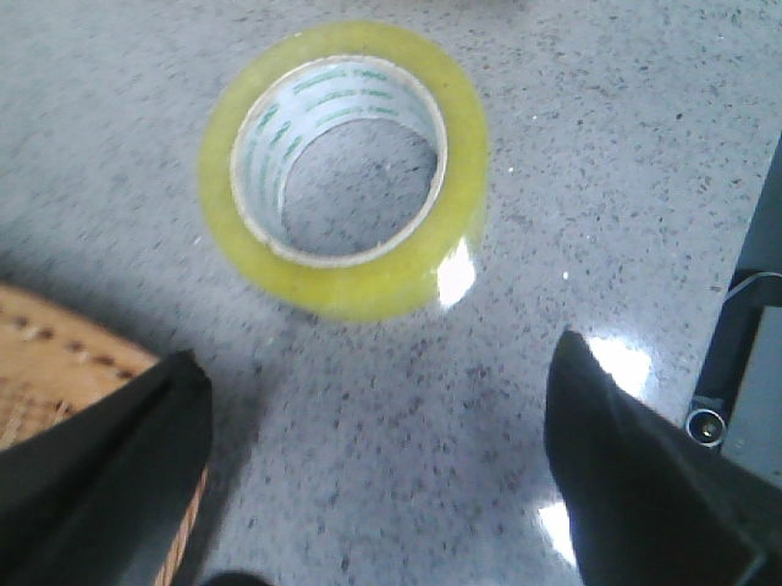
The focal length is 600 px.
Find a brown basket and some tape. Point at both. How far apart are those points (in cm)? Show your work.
Brown basket: at (61, 363), depth ≈ 21.0 cm
Tape: at (335, 73), depth ≈ 23.9 cm
Offset in the image plane ≈ 14.4 cm
Depth offset = 23.9 − 21.0 = 2.9 cm
Distance = √(offset in the image plane² + depth offset²) = √(14.4² + 2.9²) = 14.7 cm
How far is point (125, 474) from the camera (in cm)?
8.1
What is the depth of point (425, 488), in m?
0.236
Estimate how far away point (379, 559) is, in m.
0.233
